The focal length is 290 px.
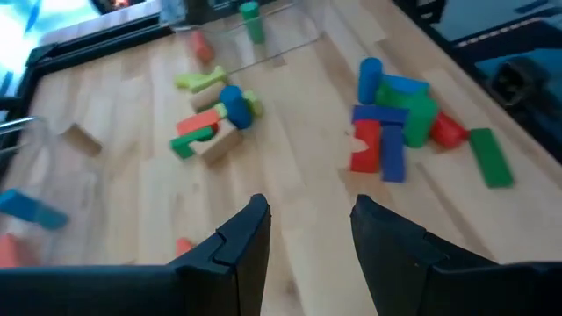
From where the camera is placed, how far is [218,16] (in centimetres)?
60.4

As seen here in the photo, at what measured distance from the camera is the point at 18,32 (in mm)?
2583

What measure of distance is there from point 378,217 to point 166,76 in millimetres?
535

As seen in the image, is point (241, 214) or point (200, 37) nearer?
point (241, 214)

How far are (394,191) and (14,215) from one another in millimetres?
447

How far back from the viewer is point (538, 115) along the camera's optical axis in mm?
338

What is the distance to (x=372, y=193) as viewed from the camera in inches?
13.10

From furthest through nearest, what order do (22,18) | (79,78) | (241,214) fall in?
(22,18) > (79,78) > (241,214)

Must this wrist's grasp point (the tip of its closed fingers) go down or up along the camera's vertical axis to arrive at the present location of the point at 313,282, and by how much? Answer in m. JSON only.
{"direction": "down", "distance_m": 0.106}

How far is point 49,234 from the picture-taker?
1.238 ft

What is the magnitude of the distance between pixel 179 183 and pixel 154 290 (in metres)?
0.38

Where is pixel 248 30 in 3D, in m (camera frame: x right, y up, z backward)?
(-0.066, 0.243, -0.527)

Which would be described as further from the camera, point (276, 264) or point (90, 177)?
point (90, 177)

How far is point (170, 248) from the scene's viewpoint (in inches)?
13.32

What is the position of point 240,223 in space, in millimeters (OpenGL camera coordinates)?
(-12, -17, -79)

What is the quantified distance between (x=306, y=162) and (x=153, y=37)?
0.47 metres

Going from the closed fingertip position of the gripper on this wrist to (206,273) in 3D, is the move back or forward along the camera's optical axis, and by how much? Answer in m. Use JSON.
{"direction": "back", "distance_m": 0.067}

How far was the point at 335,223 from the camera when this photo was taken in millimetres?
321

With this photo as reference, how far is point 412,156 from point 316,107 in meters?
0.15

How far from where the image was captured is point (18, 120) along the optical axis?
51.1 centimetres

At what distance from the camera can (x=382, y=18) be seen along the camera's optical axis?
512 mm

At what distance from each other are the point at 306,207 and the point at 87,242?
284 millimetres

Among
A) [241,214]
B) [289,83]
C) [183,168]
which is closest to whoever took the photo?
[241,214]

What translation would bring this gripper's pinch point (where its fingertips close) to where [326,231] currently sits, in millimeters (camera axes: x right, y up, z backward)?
(37, -60, -208)

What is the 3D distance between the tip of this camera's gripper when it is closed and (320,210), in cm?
22.9

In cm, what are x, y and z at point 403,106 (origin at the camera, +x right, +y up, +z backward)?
(15.9, 7.2, -37.7)
